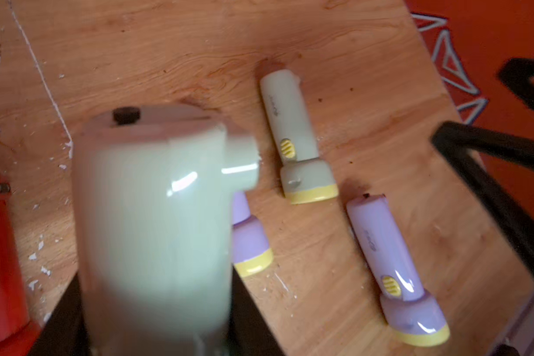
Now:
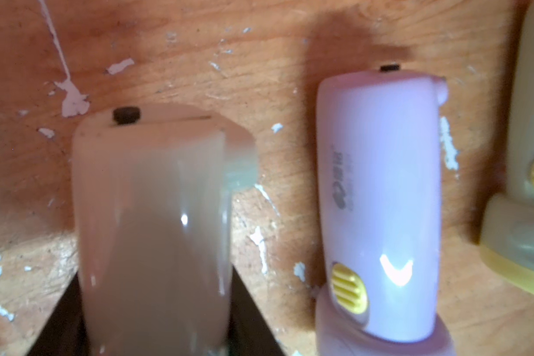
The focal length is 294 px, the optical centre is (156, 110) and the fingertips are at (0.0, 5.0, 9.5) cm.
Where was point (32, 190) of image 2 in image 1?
[57, 196]
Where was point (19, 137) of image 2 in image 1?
[50, 170]
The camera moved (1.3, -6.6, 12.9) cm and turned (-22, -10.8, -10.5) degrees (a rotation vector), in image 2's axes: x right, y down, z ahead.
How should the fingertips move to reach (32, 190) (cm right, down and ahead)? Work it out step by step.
In image 1: (57, 196)
Lens distortion: small
With the camera's turn undone = (57, 196) rotated by (22, 10.8, 10.5) degrees = (115, 67)
Shift in y = 67 − 190 = -123 px
Pixels from centre = 67 − 110 = -43 px
Depth = (focal length × move down − pixels from centre × move ahead) / shift = (294 × (-6.6) − (-43) × 12.9) / (-123) = (-1940.4 − (-554.7)) / (-123) = -1385.7 / (-123) = 11.3 cm
Right of the camera ≈ -4.7 cm
Down from the camera ≈ 2.9 cm
Offset = (right, down, depth) − fingertips = (-4.7, 2.9, 11.3) − (0.0, 5.0, 9.5) = (-4.7, -2.1, 1.8) cm
If I closed now, would that point be between the fingertips? no
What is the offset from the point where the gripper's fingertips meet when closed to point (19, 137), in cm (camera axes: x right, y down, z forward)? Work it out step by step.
In image 1: (50, 170)
Lens distortion: small
With the camera's turn undone = (50, 170) rotated by (22, 10.8, 10.5) degrees = (111, 41)
Shift in y = 41 − 137 = -96 px
Pixels from centre = 41 − 110 = -69 px
Depth = (focal length × move down − pixels from centre × move ahead) / shift = (294 × (-6.6) − (-69) × 12.9) / (-96) = (-1940.4 − (-890.1)) / (-96) = -1050.3 / (-96) = 10.9 cm
Right of the camera = (x − centre x) × depth / focal length = (19 − 156) × 10.9 / 294 = -5.1 cm
Down from the camera = (y − centre y) × depth / focal length = (137 − 110) × 10.9 / 294 = 1.0 cm
Offset = (right, down, depth) − fingertips = (-5.1, 1.0, 10.9) − (0.0, 5.0, 9.5) = (-5.1, -4.0, 1.4) cm
If I closed now, would that point be between the fingertips? no
